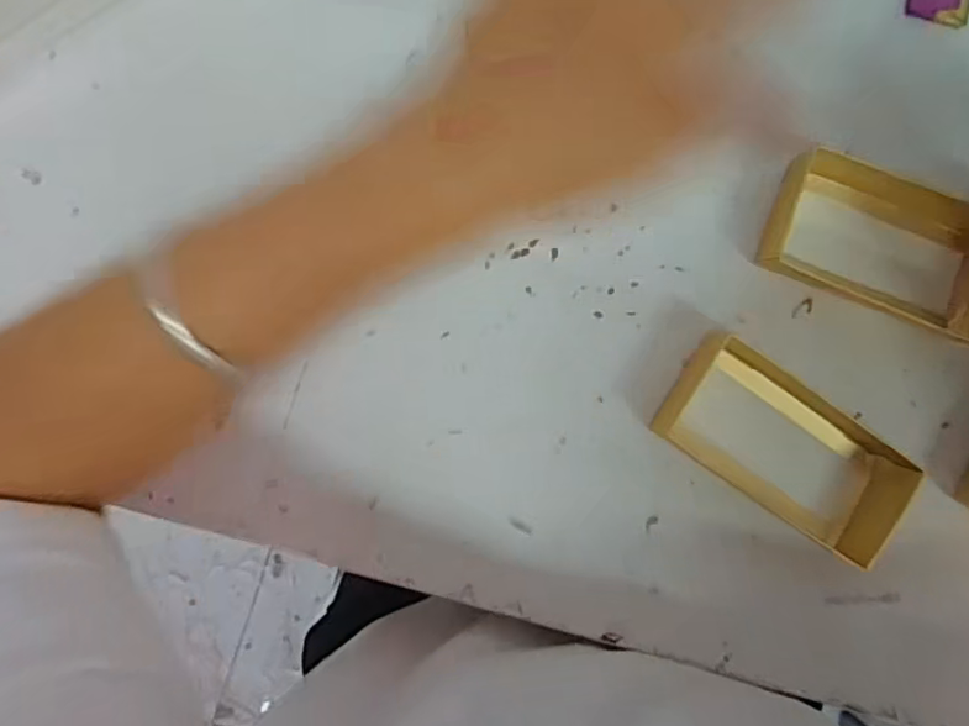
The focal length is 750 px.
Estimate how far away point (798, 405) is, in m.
0.342
